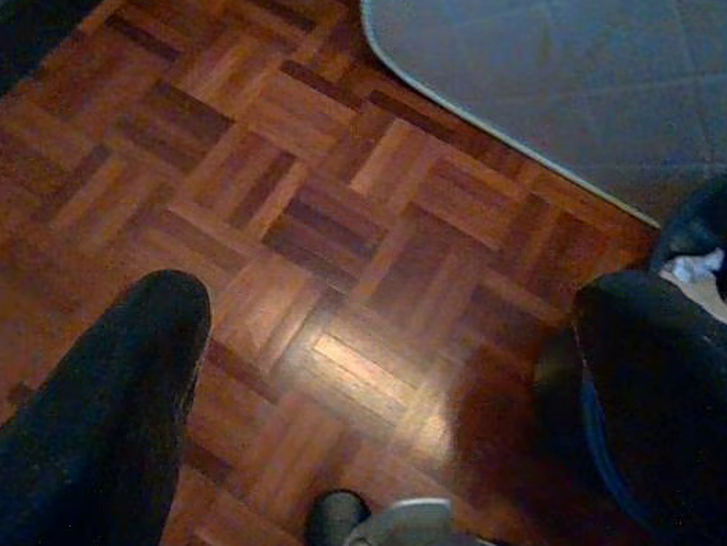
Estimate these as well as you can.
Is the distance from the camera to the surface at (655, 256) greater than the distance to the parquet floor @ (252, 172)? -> no
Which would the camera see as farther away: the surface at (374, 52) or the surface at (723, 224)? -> the surface at (374, 52)
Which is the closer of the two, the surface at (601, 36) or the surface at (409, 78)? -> the surface at (601, 36)
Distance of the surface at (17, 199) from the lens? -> roughly 65.3 cm
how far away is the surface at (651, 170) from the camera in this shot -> roughly 64.6 cm
